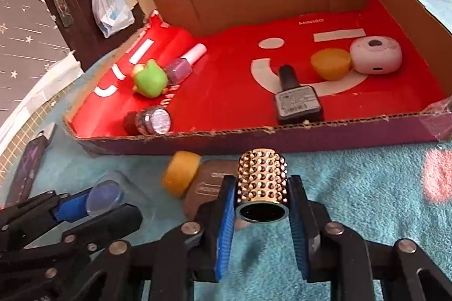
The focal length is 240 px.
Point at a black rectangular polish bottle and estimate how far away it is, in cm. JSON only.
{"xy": [296, 99], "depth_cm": 18.1}
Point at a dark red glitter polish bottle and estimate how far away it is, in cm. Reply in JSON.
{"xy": [149, 121], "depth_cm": 21.2}
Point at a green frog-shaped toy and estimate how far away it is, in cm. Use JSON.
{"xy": [149, 81], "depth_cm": 26.7}
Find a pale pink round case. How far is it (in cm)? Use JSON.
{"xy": [376, 54], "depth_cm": 19.3}
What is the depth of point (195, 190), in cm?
15.2
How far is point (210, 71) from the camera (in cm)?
29.2
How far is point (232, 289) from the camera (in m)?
0.11
